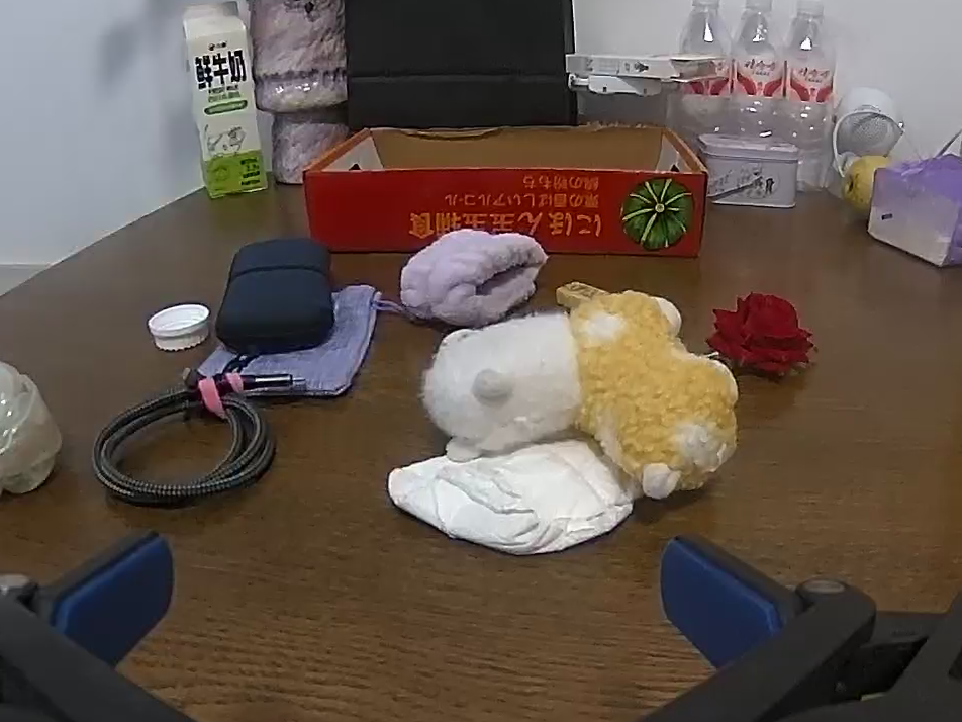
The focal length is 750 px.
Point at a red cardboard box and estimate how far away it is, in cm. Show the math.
Position in the image: (621, 189)
Endpoints: (304, 185), (705, 190)
Size in pixels = √((705 - 304)² + (190 - 185)²) = 401 px
Actual size ≈ 32.2 cm
Depth = focal length · actual size / size in pixels = 750 · 32.2 / 401 = 60.2 cm
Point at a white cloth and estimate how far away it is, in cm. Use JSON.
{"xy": [544, 495], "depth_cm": 28.8}
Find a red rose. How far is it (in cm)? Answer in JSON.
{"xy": [762, 336], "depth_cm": 38.4}
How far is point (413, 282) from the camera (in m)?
0.46
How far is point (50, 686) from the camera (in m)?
0.06
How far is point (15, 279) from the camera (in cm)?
124.3
